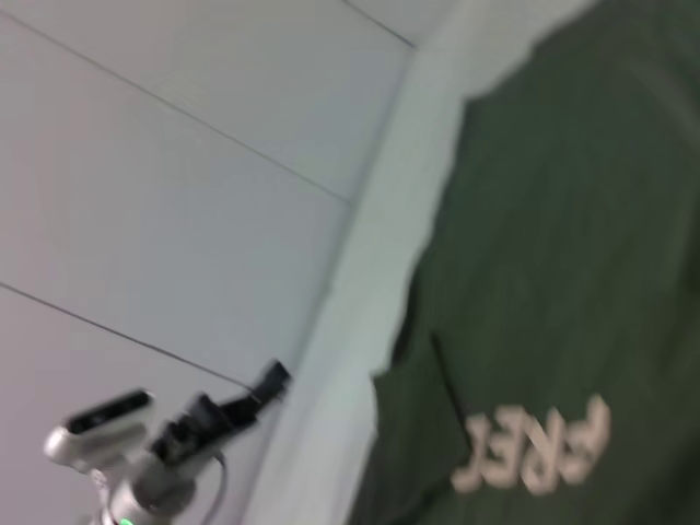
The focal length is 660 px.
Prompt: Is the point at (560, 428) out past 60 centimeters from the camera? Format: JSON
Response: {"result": false}

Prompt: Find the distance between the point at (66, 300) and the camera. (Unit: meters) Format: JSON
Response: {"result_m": 0.975}

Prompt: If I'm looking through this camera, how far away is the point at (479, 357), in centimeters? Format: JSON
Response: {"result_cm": 54.9}

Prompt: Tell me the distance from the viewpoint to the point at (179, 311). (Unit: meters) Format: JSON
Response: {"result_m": 1.043}

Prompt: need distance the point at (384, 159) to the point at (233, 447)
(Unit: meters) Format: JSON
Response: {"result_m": 0.550}

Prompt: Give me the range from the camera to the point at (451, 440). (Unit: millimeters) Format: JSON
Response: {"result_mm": 525}

